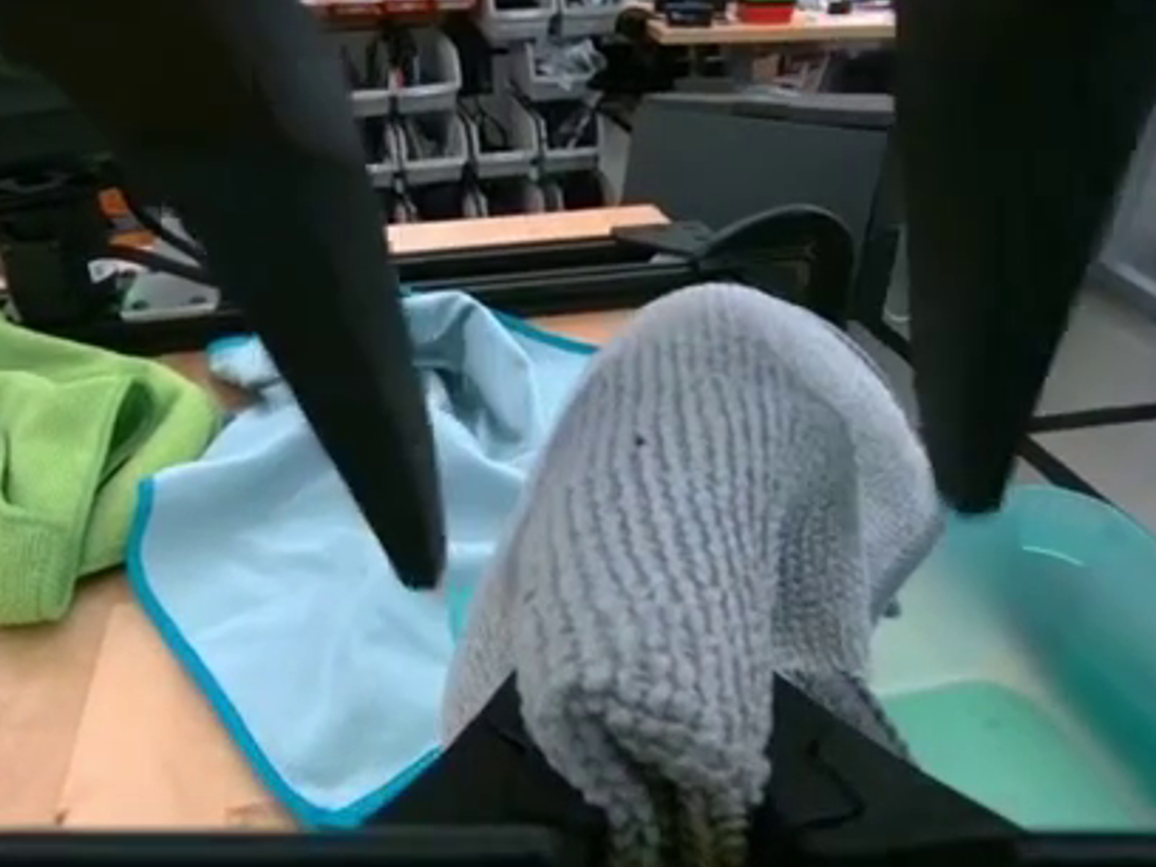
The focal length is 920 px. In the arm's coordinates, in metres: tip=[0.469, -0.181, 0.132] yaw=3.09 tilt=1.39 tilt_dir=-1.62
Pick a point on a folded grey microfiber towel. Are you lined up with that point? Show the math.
Folded grey microfiber towel: at (709, 522)
Going straight down, the gripper lands at: (618, 636)
Offset right in the picture ≈ 0.008 m
Offset up in the picture ≈ -0.011 m, after correcting for the viewing angle (in raw pixels, the point is above the landing spot)
Picture right, in the arm's axes = (cos(yaw), sin(yaw)) = (cos(3.09), sin(3.09)) = (-0.999, 0.052)
Picture up, in the arm's axes = (-sin(yaw), cos(yaw)) = (-0.052, -0.999)
Move = offset right × picture right + offset up × picture up = 0.008 × (-0.999, 0.052) + (-0.011) × (-0.052, -0.999) = (-0.007, 0.011) m
Goal = tip + move = (0.469, -0.181) + (-0.007, 0.011) = (0.462, -0.170) m
Distance to move = √((-0.007)² + 0.011²) = 0.013 m
Lined up (within 0.02 m)? 0.013 < 0.02, so yes
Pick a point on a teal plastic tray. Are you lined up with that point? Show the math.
Teal plastic tray: at (1092, 675)
Going straight down, the gripper lands at: (618, 636)
Offset right in the picture ≈ 0.150 m
Offset up in the picture ≈ 0.114 m, after correcting for the viewing angle (in raw pixels, the point is below the landing spot)
Picture right, in the arm's axes = (cos(yaw), sin(yaw)) = (cos(3.09), sin(3.09)) = (-0.999, 0.052)
Picture up, in the arm's axes = (-sin(yaw), cos(yaw)) = (-0.052, -0.999)
Move = offset right × picture right + offset up × picture up = 0.150 × (-0.999, 0.052) + 0.114 × (-0.052, -0.999) = (-0.156, -0.106) m
Goal = tip + move = (0.469, -0.181) + (-0.156, -0.106) = (0.313, -0.287) m
Distance to move = √((-0.156)² + (-0.106)²) = 0.189 m
Lined up (within 0.02 m)? 0.189 ≥ 0.02, so no
